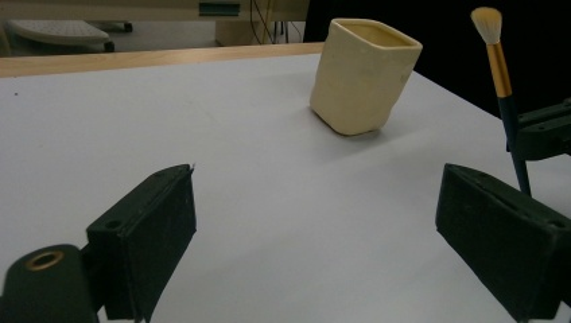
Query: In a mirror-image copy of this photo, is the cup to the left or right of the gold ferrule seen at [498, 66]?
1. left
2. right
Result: 2. right
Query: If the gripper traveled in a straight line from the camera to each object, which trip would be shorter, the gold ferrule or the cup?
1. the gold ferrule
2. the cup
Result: 1. the gold ferrule
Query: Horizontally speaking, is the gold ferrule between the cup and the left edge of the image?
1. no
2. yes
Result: 1. no
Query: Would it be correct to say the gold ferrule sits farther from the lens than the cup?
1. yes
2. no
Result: 2. no
